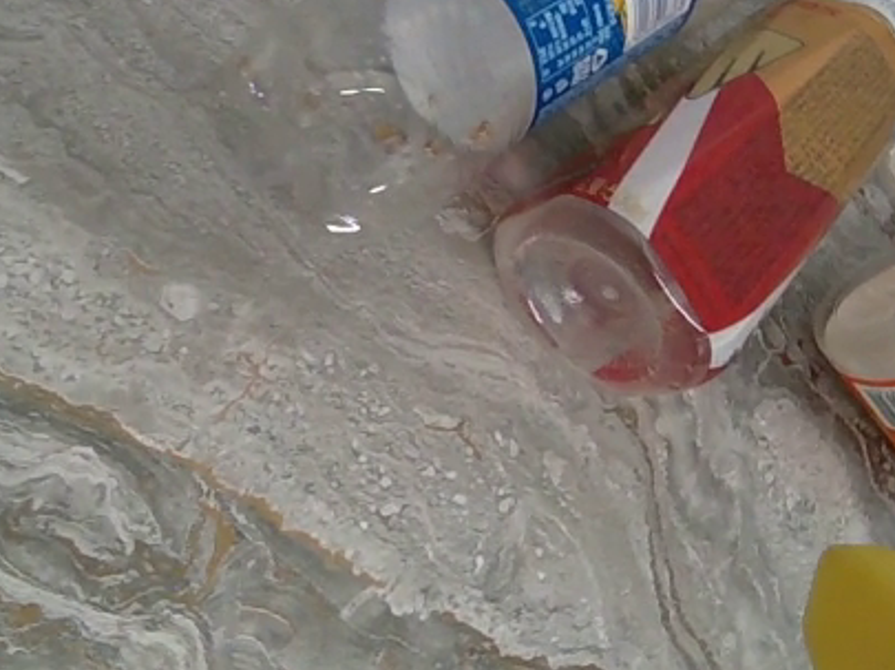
[request] Find the distance between the red-and-tan bottle at pixel (712, 180) and the camera.
[A] 12cm
[B] 6cm
[C] 23cm
[reply] [C] 23cm
[request] Give the distance from the end effector fingertips to the blue-labelled bottle at pixel (533, 3).
[A] 12cm
[B] 24cm
[C] 17cm
[reply] [C] 17cm
[request] Do I correct left or right to get aligned with the red-and-tan bottle at pixel (712, 180)?
[A] left
[B] right
[reply] [B] right
